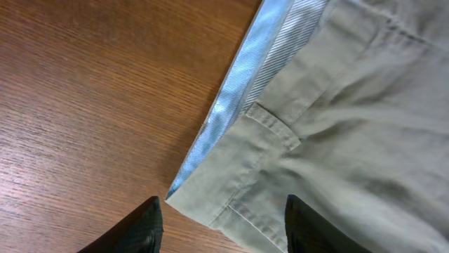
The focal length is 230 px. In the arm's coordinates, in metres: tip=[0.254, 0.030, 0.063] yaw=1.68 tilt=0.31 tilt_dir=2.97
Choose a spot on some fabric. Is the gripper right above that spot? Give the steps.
Fabric: pixel (337, 140)
Spot straight below the gripper: (214, 155)
Gap right in the image ≈ 0.100 m
Gap up in the image ≈ 0.010 m
Image right, in the arm's axes = (cos(yaw), sin(yaw)) = (cos(1.68), sin(1.68)) = (-0.109, 0.994)
Image up, in the arm's axes = (-sin(yaw), cos(yaw)) = (-0.994, -0.109)
Move = gap right × image right + gap up × image up = 0.100 × (-0.109, 0.994) + 0.010 × (-0.994, -0.109) = (-0.021, 0.098) m
Goal = tip + move = (0.254, 0.030) + (-0.021, 0.098) = (0.233, 0.128) m
Length of the move = √((-0.021)² + 0.098²) = 0.100 m
Lined up (within 0.02 m)? 0.100 ≥ 0.02, so no
